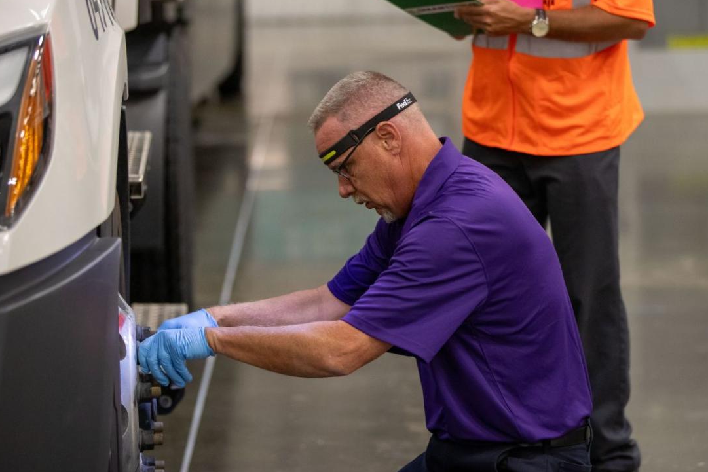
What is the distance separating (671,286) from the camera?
10328 mm

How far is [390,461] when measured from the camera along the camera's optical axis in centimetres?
686

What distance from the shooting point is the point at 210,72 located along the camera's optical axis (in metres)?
14.9

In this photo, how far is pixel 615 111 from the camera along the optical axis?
243 inches

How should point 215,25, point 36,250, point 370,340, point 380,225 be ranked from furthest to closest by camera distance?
point 215,25, point 380,225, point 370,340, point 36,250

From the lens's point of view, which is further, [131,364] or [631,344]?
[631,344]

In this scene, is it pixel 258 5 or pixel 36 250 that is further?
pixel 258 5

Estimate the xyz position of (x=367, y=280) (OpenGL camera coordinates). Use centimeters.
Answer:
(3, -11, -520)

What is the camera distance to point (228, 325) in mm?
5013

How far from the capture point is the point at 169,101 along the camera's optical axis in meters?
8.01

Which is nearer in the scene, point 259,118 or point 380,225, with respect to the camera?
point 380,225

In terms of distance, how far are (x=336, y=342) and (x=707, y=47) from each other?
15992 mm

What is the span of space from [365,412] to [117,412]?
12.7 ft

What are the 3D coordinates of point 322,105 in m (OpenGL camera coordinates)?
(-0.07, 0.28, -4.56)

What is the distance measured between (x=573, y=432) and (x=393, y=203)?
2.06 ft

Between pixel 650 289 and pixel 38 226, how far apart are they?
7.28m

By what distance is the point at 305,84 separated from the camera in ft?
75.9

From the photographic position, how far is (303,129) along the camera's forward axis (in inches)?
725

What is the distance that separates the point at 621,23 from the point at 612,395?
3.54ft

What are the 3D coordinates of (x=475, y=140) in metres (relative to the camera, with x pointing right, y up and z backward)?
(0.37, 0.29, -6.46)

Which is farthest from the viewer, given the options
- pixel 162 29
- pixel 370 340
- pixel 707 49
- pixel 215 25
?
pixel 707 49

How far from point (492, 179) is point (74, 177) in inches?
51.9

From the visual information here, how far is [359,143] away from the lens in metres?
4.46
